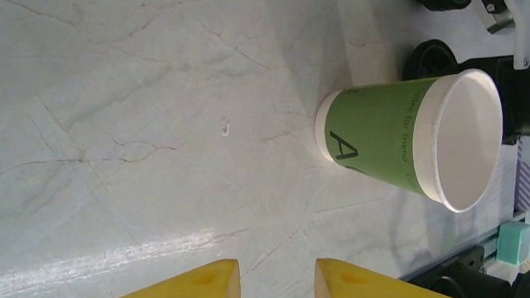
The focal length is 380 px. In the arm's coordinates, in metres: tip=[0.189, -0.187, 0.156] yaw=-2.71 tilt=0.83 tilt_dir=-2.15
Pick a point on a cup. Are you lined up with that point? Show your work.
Cup: pixel (404, 139)
Spot straight below the gripper: (92, 194)
Offset right in the image ≈ 0.155 m
Offset up in the image ≈ 0.024 m
Image right, in the arm's axes = (cos(yaw), sin(yaw)) = (cos(-2.71), sin(-2.71)) = (-0.908, -0.418)
Image up, in the arm's axes = (-sin(yaw), cos(yaw)) = (0.418, -0.908)
Move = offset right · image right + offset up · image up = 0.155 · (-0.908, -0.418) + 0.024 · (0.418, -0.908) = (-0.131, -0.087) m
New position = tip + move = (0.189, -0.187) + (-0.131, -0.087) = (0.058, -0.274) m
Distance to move = √((-0.131)² + (-0.087)²) = 0.157 m
Lined up (within 0.02 m)? 0.157 ≥ 0.02, so no
